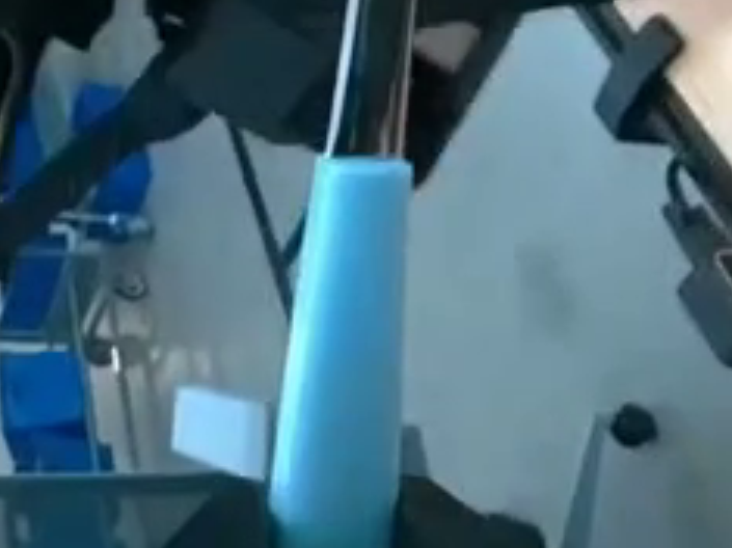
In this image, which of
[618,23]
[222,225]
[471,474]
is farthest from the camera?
[222,225]

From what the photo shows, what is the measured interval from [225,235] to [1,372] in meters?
1.044

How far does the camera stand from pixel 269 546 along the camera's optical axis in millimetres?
88

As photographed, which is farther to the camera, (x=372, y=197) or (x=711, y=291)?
(x=711, y=291)

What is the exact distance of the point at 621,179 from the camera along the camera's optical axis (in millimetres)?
1738

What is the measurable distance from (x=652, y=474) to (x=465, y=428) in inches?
19.82

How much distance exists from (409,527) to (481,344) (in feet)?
6.463

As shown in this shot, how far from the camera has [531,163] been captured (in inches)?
76.66

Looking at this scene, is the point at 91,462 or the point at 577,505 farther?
the point at 91,462

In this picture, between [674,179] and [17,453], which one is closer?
[674,179]

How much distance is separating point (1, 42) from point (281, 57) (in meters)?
0.050

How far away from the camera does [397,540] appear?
0.093 meters

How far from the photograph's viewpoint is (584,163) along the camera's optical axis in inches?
71.74

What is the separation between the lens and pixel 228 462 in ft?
3.936

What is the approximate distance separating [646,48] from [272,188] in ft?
8.076

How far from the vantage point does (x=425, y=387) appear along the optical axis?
7.223 feet

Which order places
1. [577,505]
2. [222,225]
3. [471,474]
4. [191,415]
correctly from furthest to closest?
[222,225] > [471,474] > [577,505] > [191,415]

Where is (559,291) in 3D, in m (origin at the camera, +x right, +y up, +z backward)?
(0.334, -0.034, -1.855)

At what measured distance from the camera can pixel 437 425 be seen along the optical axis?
7.072 ft

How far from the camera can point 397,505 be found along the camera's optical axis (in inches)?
3.81

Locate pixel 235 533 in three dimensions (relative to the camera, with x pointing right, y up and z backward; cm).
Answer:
(-1.2, -2.3, -8.6)

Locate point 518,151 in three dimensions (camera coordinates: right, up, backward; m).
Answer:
(0.278, 0.227, -1.975)

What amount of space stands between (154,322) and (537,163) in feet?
7.423
